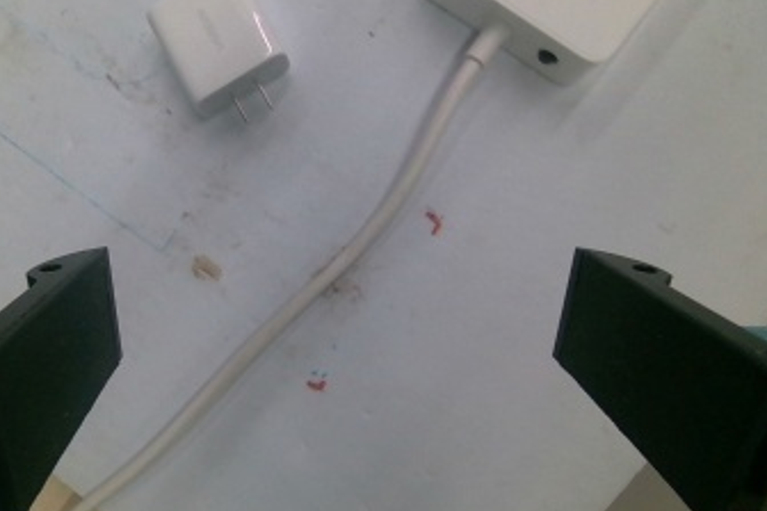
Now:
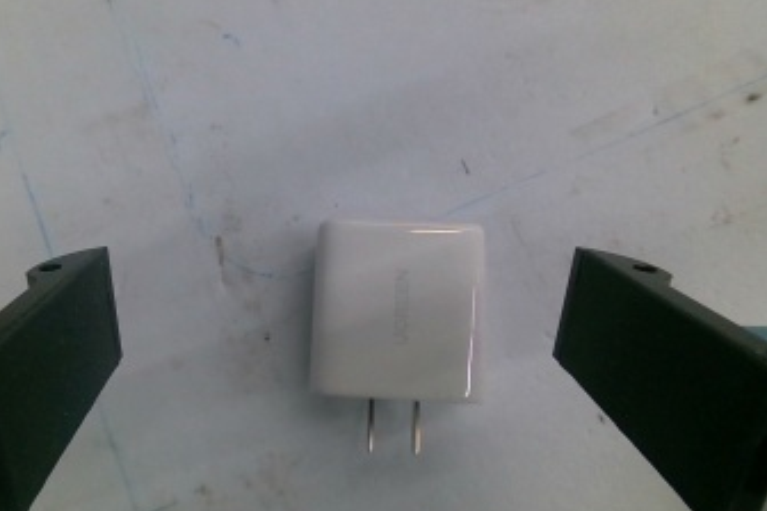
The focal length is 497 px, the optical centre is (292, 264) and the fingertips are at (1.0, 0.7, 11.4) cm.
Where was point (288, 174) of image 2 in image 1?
[123, 11]
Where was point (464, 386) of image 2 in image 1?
[266, 46]
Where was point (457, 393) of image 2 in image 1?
[265, 53]
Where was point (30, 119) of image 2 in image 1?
out of view
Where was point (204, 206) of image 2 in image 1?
[88, 63]
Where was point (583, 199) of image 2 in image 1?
out of view
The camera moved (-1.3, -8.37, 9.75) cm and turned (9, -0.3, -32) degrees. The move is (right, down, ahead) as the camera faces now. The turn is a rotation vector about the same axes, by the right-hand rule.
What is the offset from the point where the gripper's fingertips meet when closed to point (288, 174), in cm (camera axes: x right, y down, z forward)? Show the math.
In image 1: (123, 11)
Lens distortion: small
With the camera's turn undone = (123, 11) rotated by (-9, 0.3, 32) degrees = (266, 54)
Disparity in y = 54 - 174 = -120 px
Pixels from centre = 54 - 264 = -210 px
Depth = (focal length * move down - pixels from centre * move ahead) / disparity = (497 * (-8.37) - (-210) * 9.75) / (-120) = (-4159.89 - (-2047.5)) / (-120) = -2112.39 / (-120) = 17.6 cm
Right of the camera = (x - centre x) * depth / focal length = (288 - 292) * 17.6 / 497 = -0.1 cm
Down from the camera = (y - centre y) * depth / focal length = (174 - 264) * 17.6 / 497 = -3.2 cm
From the fingertips = (right, down, depth) - fingertips = (-0.1, -3.2, 17.6) - (1.0, 0.7, 11.4) = (-1.1, -3.9, 6.2) cm
Between the fingers? no
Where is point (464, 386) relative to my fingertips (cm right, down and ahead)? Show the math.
In image 1: (266, 46)
Lens distortion: small
With the camera's turn undone = (266, 46) rotated by (-9, 0.3, 32) degrees = (362, 149)
Disparity in y = 149 - 386 = -237 px
Pixels from centre = 149 - 264 = -115 px
Depth = (focal length * move down - pixels from centre * move ahead) / disparity = (497 * (-8.37) - (-115) * 9.75) / (-237) = (-4159.89 - (-1121.25)) / (-237) = -3038.64 / (-237) = 12.8 cm
Right of the camera = (x - centre x) * depth / focal length = (464 - 292) * 12.8 / 497 = 4.4 cm
Down from the camera = (y - centre y) * depth / focal length = (386 - 264) * 12.8 / 497 = 3.1 cm
From the fingertips = (right, down, depth) - fingertips = (4.4, 3.1, 12.8) - (1.0, 0.7, 11.4) = (3.4, 2.4, 1.4) cm
Between the fingers? no
